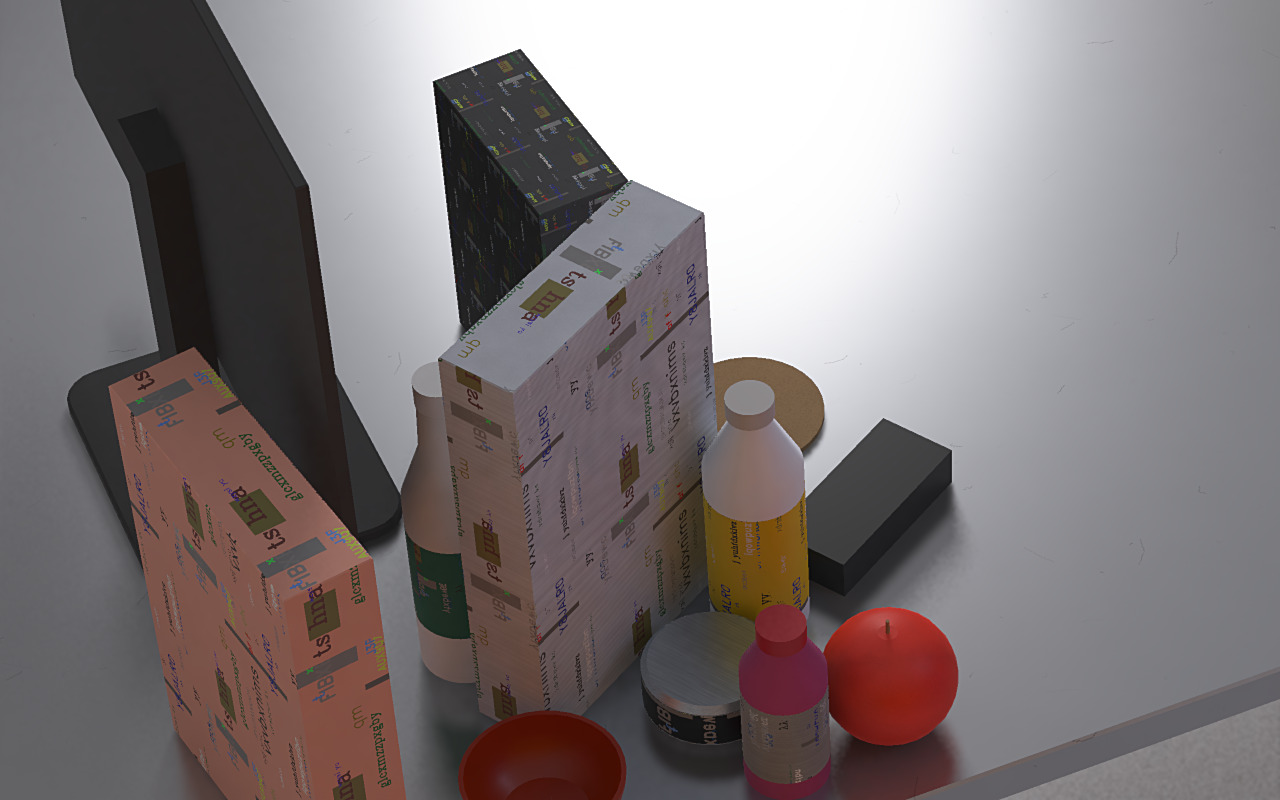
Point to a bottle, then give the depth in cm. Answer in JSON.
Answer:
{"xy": [784, 707], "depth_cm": 257.8}

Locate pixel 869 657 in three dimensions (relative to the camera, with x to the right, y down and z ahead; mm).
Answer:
(136, 152, 2616)

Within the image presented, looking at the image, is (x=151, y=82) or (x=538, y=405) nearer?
(x=538, y=405)

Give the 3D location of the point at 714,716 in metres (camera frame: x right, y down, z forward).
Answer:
(0.045, 0.190, 2.647)

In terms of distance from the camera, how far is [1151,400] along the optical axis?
112.69 inches

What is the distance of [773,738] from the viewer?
2599mm

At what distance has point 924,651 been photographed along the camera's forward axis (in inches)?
103.14

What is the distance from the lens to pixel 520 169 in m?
2.737

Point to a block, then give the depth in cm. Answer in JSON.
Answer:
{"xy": [871, 502], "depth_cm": 276.9}

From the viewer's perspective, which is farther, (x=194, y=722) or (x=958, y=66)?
(x=958, y=66)

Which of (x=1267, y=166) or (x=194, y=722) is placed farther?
(x=1267, y=166)

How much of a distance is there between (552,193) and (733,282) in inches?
10.85

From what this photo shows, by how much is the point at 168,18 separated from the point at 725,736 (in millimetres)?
543

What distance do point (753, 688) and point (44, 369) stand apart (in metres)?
0.615

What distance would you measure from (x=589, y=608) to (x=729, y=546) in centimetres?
9.5

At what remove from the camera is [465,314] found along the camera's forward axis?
2.930 m

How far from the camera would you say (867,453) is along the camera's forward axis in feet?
9.189

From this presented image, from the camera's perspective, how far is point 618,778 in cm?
262.0

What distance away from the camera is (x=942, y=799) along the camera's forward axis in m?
2.642
